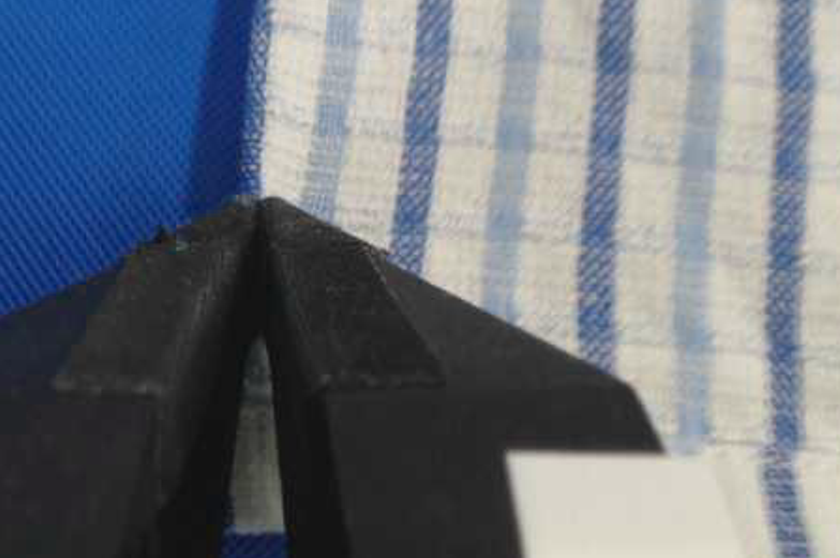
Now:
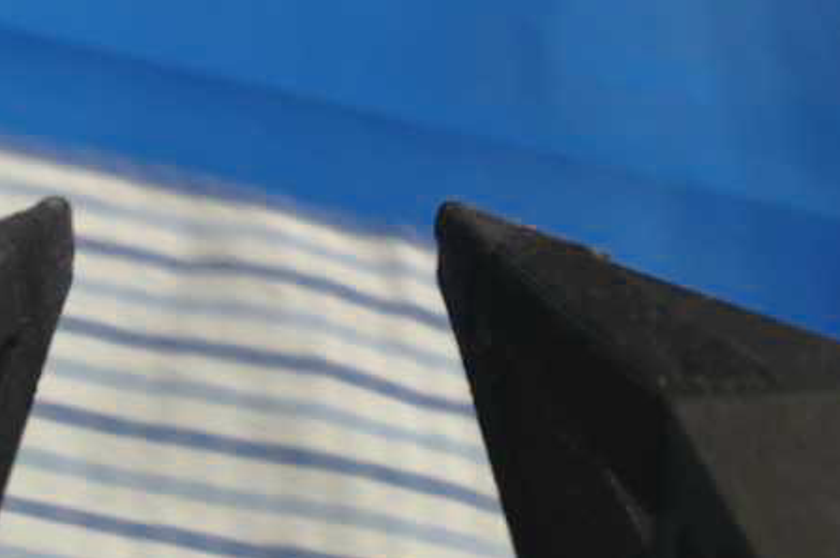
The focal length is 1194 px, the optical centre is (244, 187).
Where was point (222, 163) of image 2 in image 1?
out of view
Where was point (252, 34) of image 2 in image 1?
out of view
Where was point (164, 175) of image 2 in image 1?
out of view
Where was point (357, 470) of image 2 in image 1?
out of view
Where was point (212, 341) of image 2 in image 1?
out of view
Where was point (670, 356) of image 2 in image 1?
on the gripper
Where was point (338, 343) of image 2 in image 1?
out of view
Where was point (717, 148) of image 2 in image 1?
out of view
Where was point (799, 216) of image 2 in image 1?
out of view
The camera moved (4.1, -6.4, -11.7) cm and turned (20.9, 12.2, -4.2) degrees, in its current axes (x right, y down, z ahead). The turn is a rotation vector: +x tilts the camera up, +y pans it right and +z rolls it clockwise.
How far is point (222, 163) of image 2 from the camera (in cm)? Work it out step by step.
In image 1: out of view, so can't triangulate
Depth by eye ≈ 35.8 cm
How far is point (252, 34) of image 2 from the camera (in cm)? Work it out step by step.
In image 1: out of view, so can't triangulate
Depth by eye ≈ 38.4 cm
